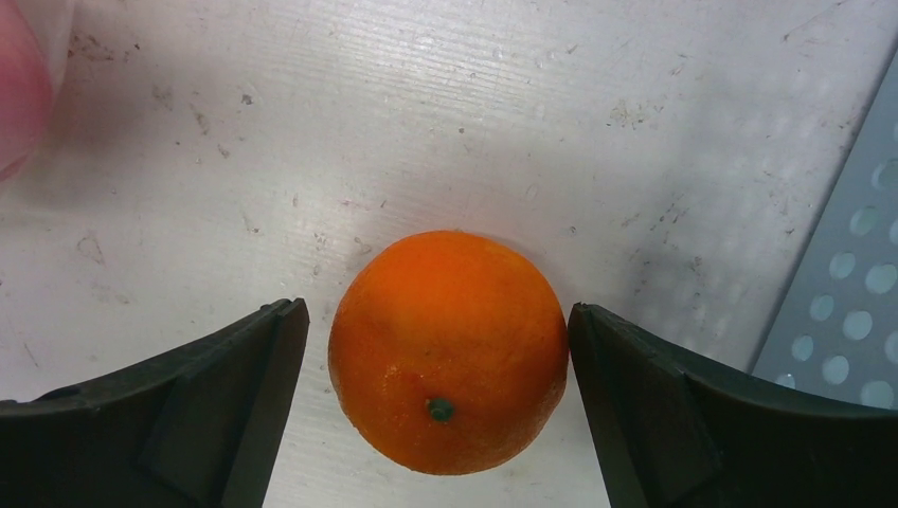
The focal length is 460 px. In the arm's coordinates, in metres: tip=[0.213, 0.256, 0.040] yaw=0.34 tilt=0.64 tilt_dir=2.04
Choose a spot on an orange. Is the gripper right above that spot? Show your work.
Orange: pixel (449, 349)
Spot straight below the gripper: (436, 309)
Error right in the image: about 0.006 m
Error up in the image: about -0.004 m
Image right, in the arm's axes = (cos(yaw), sin(yaw)) = (cos(0.34), sin(0.34)) = (0.943, 0.333)
Image up, in the arm's axes = (-sin(yaw), cos(yaw)) = (-0.333, 0.943)
Move = error right * image right + error up * image up = 0.006 * (0.943, 0.333) + (-0.004) * (-0.333, 0.943) = (0.007, -0.002) m
New position = tip + move = (0.213, 0.256) + (0.007, -0.002) = (0.220, 0.254) m
Length of the move = sqrt(0.007^2 + (-0.002)^2) = 0.007 m
Lined up (within 0.02 m)? 0.007 < 0.02, so yes
